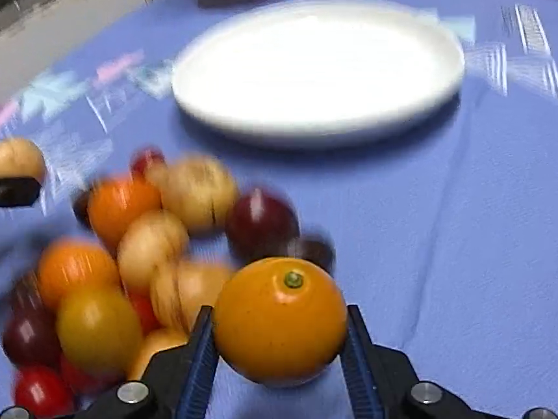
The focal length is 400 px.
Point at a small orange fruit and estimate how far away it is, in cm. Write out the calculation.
Location: (278, 317)
Endpoints: (213, 323), (347, 316)
Apparent size = sqrt((347 - 213)**2 + (323 - 316)**2) = 134 px
Real size ~ 3.5 cm
Depth = focal length * real size / apparent size = 400 * 3.5 / 134 = 10.4 cm
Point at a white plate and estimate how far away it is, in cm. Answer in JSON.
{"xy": [332, 71], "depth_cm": 34.8}
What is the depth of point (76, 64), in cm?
49.7
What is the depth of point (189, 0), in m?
0.638
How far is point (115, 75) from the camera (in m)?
0.446
